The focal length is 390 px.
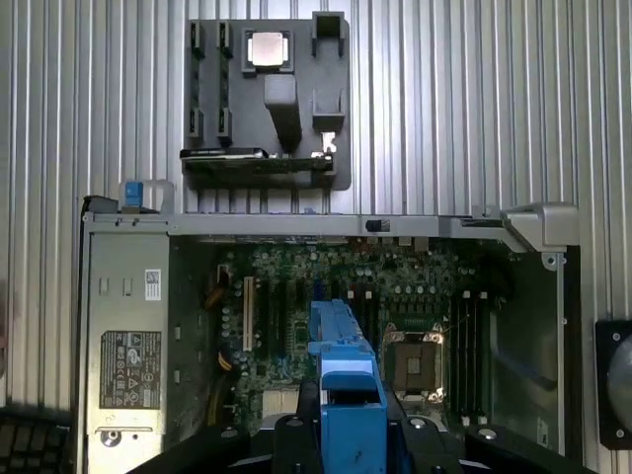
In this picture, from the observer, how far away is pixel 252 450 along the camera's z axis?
0.099 meters

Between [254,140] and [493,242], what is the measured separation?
11.69 inches

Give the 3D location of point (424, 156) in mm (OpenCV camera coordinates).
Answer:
(136, -106, 486)

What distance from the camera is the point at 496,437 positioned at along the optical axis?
3.81 inches

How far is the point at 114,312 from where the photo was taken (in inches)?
12.62

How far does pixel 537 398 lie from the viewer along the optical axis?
0.365 m

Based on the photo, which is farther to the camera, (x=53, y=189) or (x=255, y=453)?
(x=53, y=189)

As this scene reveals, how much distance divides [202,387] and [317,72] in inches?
15.51

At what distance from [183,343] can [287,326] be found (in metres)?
0.140

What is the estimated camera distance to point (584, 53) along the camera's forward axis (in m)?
0.495

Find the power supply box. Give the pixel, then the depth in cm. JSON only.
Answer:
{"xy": [129, 347], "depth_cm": 32.0}

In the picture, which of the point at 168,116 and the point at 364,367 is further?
the point at 168,116

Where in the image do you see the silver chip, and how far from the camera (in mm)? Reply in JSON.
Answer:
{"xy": [268, 48], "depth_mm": 470}

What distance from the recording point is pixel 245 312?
1.494ft

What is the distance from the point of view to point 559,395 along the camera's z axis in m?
0.326

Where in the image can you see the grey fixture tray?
[268,110]

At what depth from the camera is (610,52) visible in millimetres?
495

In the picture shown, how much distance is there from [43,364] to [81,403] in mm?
232

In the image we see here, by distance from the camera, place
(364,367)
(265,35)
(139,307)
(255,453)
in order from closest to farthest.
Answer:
(255,453) → (364,367) → (139,307) → (265,35)

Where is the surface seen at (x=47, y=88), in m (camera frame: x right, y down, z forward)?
(-0.339, -0.194, 0.487)
